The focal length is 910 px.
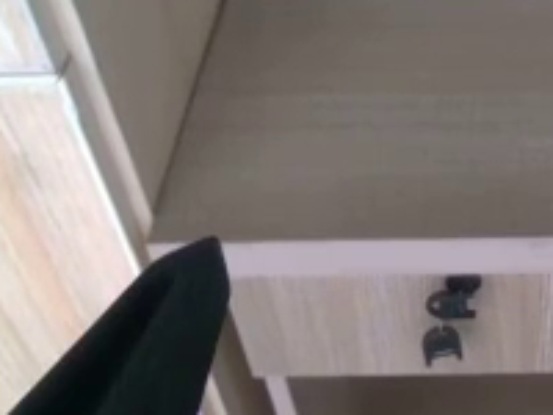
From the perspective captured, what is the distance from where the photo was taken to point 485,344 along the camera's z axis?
571 mm

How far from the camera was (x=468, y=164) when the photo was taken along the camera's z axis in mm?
536

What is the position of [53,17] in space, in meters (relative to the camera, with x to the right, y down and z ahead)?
(-0.098, -0.086, 0.460)

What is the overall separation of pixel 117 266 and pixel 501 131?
243mm

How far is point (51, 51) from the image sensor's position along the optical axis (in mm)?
462

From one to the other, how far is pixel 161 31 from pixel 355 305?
0.198m

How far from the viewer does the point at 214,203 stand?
1.798ft

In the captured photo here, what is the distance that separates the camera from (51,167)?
507mm

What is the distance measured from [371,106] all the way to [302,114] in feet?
0.144

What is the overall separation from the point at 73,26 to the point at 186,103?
0.150m

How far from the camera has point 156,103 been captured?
0.557 meters

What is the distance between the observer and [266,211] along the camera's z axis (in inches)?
21.08

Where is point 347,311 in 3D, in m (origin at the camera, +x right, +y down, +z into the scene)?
(0.045, 0.065, 0.563)

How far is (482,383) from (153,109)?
724 mm

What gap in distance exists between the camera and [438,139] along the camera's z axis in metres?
0.556

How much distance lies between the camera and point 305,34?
65.1cm

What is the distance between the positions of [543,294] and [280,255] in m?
0.161

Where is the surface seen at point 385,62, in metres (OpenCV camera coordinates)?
(0.075, -0.096, 0.616)
